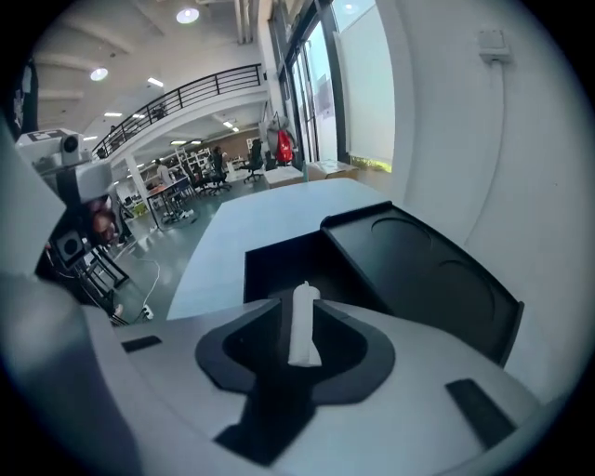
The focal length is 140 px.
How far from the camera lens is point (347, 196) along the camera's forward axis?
0.468m

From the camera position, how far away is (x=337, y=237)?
181 millimetres

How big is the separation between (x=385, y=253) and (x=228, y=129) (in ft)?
20.254

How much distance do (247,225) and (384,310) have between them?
36.7cm

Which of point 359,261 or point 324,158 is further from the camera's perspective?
point 324,158

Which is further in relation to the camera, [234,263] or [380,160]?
[380,160]

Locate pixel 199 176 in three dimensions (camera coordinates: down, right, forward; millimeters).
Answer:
(-1701, -2874, 3442)

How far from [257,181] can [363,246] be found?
406.8 centimetres

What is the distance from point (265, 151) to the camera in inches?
148.28

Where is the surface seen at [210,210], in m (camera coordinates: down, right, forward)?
(-0.486, -1.786, 2.588)

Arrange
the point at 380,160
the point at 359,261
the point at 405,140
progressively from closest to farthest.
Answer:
the point at 359,261, the point at 405,140, the point at 380,160

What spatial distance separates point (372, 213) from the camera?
0.211 meters

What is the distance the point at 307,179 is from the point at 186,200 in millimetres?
4461

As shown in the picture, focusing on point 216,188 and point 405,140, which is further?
point 216,188

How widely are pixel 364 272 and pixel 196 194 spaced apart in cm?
455.2

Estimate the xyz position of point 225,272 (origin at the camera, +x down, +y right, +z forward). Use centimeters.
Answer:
(7.4, -13.9, 24.8)

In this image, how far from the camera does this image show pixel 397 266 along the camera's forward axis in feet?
0.426

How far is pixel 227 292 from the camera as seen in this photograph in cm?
21.2

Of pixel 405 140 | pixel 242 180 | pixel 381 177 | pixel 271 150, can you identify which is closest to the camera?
pixel 405 140

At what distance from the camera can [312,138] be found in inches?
73.18

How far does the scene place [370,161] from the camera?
1130 mm

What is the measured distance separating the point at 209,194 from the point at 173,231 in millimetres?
1704

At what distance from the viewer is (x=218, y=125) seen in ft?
12.856
